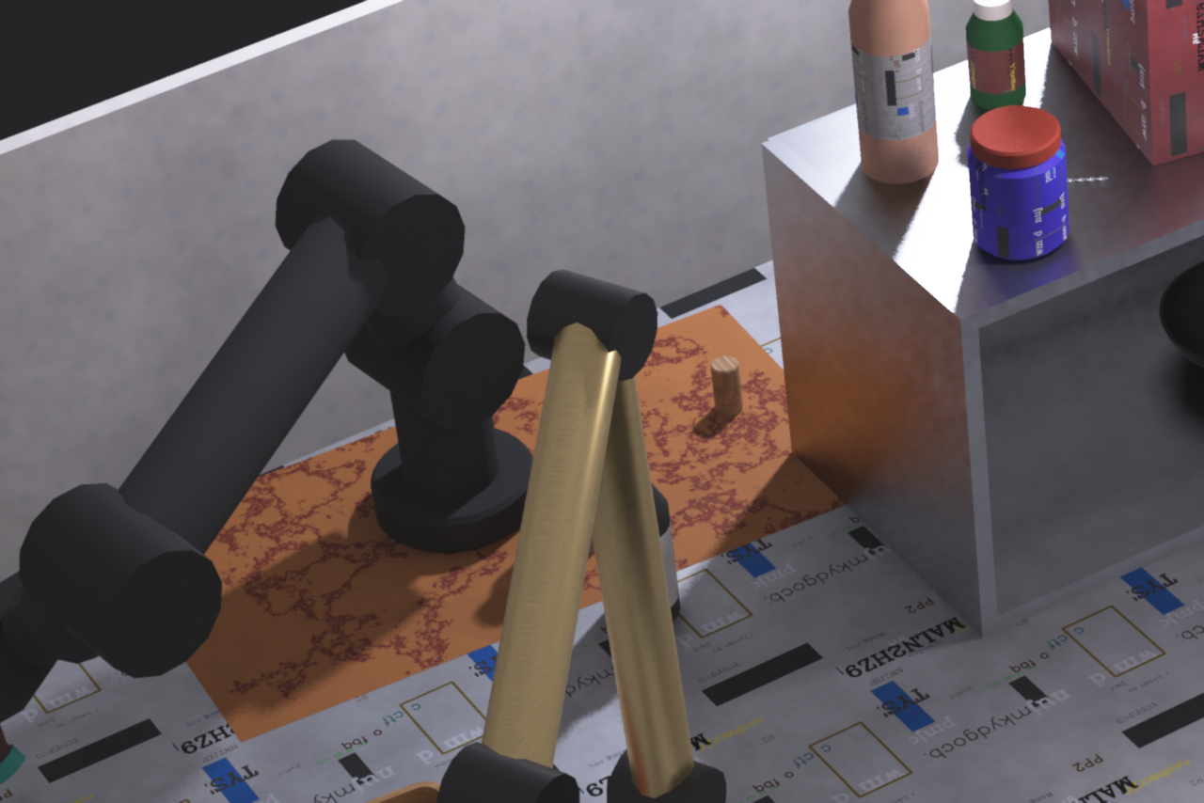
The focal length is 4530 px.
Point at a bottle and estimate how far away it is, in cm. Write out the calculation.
Pixel: (995, 55)
Opposite edges: (967, 55), (1023, 52)
Apparent span = √((1023 − 967)² + (55 − 52)²) = 56 px
Real span ≈ 4.3 cm
Depth = focal length × real span / apparent span = 4530 × 4.3 / 56 = 347.8 cm
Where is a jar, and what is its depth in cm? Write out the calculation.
Pixel: (1018, 182)
Opposite edges: (1013, 105), (1022, 259)
Apparent span = √((1022 − 1013)² + (259 − 105)²) = 154 px
Real span ≈ 11.3 cm
Depth = focal length × real span / apparent span = 4530 × 11.3 / 154 = 332.4 cm
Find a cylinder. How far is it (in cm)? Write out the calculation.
Pixel: (726, 385)
Opposite edges: (723, 356), (730, 415)
Apparent span = √((730 − 723)² + (415 − 356)²) = 59 px
Real span ≈ 5.1 cm
Depth = focal length × real span / apparent span = 4530 × 5.1 / 59 = 391.6 cm
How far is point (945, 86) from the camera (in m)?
3.551
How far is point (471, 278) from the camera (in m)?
4.187
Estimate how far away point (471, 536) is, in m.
3.618
